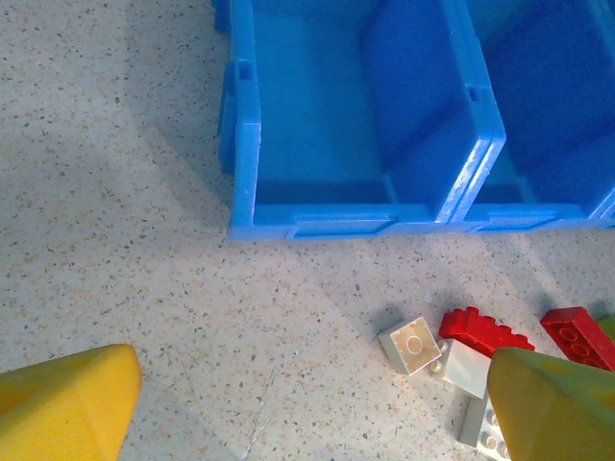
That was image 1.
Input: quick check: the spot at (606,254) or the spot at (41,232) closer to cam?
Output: the spot at (41,232)
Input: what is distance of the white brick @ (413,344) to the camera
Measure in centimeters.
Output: approximately 27.0 centimeters
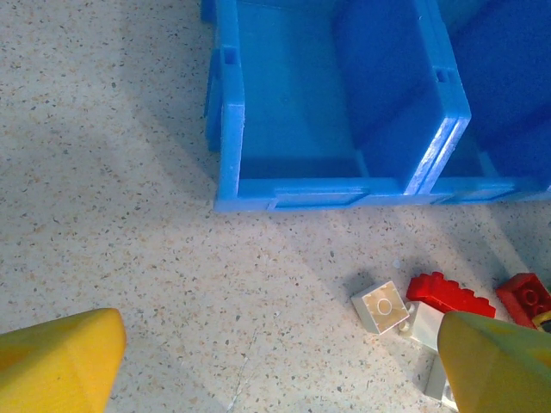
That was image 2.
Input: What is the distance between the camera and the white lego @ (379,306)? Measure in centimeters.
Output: approximately 26.4 centimeters
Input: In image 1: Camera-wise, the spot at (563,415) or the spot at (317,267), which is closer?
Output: the spot at (563,415)
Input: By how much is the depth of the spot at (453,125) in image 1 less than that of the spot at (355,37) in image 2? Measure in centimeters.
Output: 7.1 centimeters
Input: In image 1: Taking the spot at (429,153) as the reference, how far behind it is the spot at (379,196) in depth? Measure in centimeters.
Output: approximately 5.1 centimeters
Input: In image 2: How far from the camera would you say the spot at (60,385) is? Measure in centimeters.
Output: approximately 6.8 centimeters
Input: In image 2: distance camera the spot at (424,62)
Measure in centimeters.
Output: approximately 23.1 centimeters
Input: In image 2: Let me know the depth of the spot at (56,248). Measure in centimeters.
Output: approximately 23.5 centimeters
